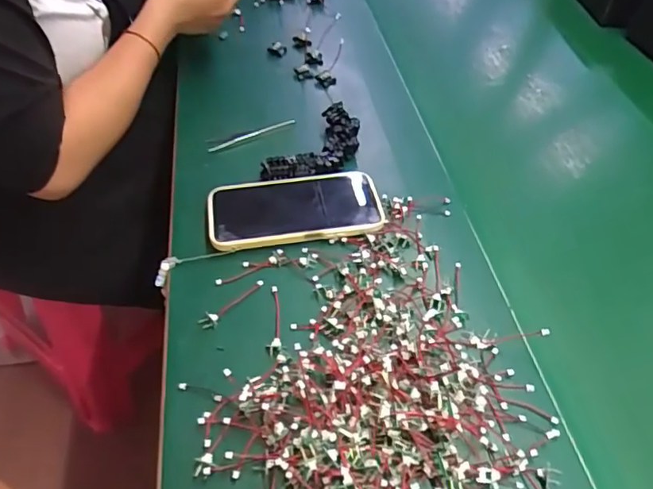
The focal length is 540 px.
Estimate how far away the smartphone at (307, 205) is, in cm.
53.5
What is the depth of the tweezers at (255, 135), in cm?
62.2
